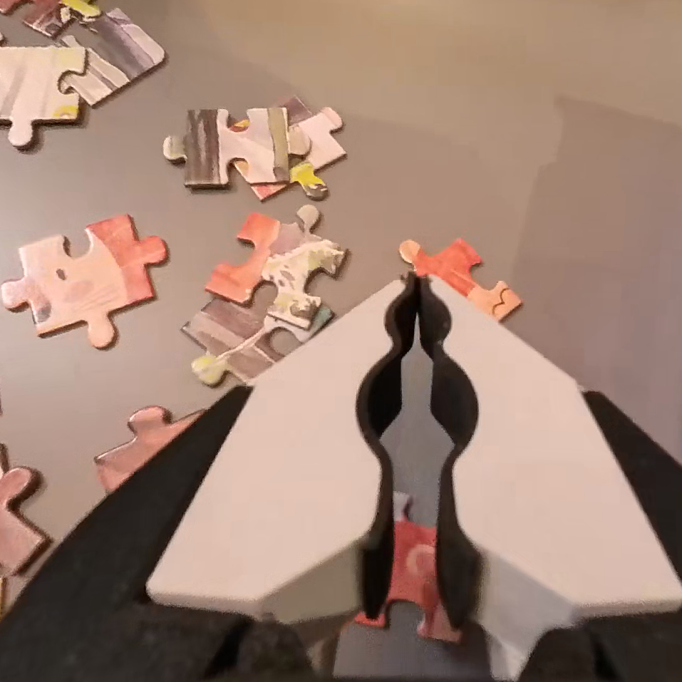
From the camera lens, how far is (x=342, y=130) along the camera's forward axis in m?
0.21

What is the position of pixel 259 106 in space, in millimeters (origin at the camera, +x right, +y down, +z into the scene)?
(-27, -84, 211)

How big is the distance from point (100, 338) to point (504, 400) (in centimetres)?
13.3

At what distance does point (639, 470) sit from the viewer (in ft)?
0.25

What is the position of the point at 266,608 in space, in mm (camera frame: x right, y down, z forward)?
(-8, 29, 66)

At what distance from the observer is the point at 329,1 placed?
0.745 ft

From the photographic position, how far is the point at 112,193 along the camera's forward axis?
0.657ft

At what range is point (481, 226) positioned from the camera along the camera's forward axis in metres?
0.19

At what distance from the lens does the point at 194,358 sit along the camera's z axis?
0.18 meters

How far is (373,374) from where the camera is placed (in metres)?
0.10

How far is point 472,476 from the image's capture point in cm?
7.8

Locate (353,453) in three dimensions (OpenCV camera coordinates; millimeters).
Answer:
(3, 16, 83)

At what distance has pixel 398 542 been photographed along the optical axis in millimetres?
157

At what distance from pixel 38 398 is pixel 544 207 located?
0.554 feet
